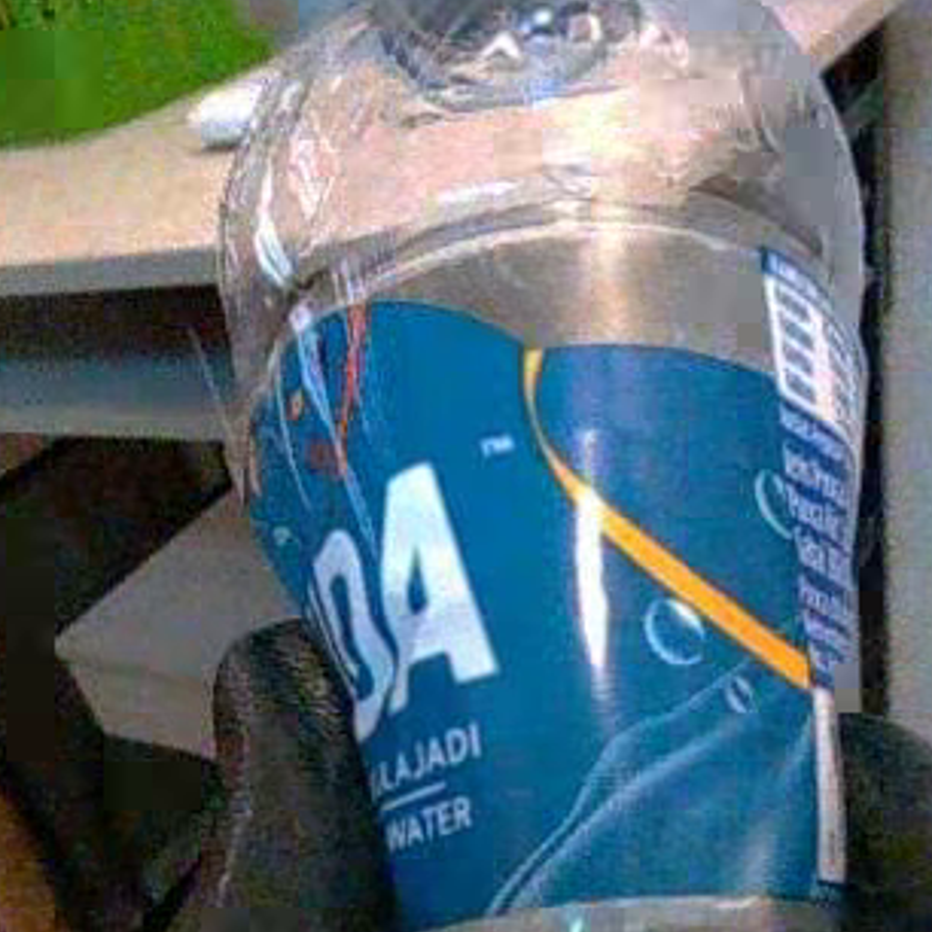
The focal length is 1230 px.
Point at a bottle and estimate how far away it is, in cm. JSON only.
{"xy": [543, 236], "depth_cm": 8.1}
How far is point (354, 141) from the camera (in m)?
0.089
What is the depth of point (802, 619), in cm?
8.0
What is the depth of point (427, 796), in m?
0.076
